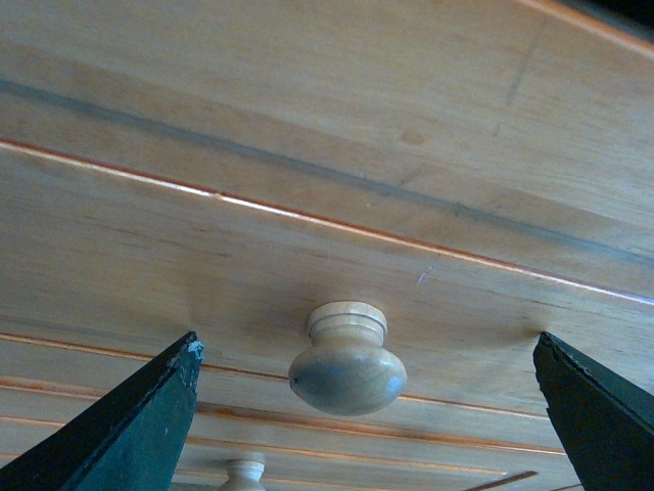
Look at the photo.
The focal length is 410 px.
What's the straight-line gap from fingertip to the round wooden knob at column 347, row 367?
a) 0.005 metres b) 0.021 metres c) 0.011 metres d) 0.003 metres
b) 0.021 metres

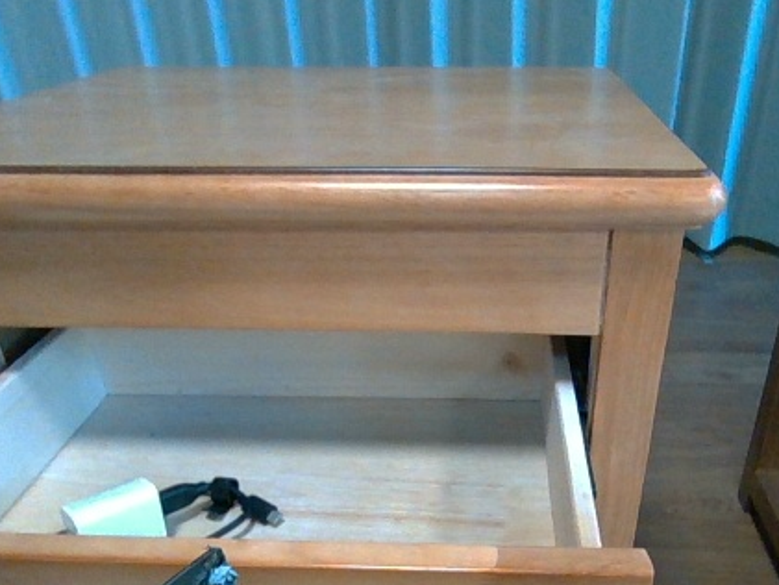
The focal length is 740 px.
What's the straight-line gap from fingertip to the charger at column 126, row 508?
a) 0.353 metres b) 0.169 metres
a) 0.353 metres

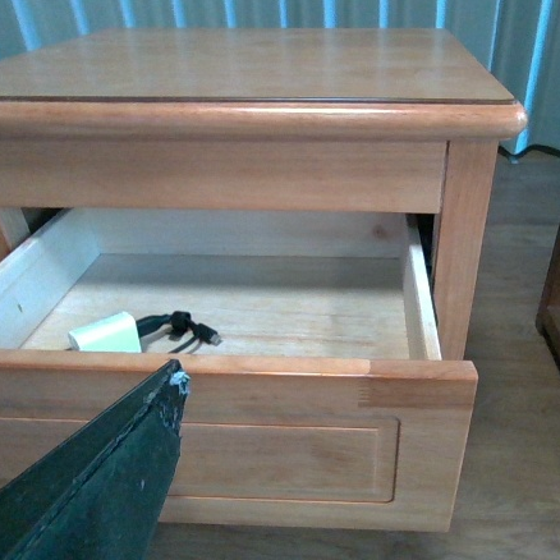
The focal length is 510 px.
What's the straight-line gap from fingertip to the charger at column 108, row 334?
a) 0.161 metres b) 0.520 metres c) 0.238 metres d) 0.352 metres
d) 0.352 metres

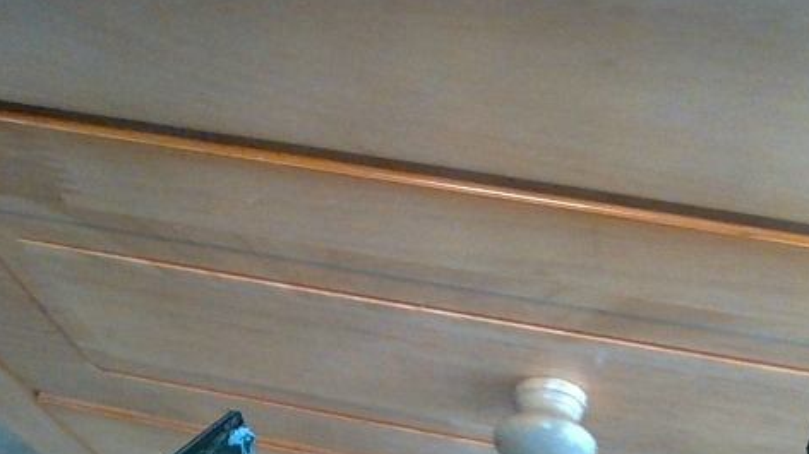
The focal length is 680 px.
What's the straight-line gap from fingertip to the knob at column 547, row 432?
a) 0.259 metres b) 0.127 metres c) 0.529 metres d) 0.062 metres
d) 0.062 metres

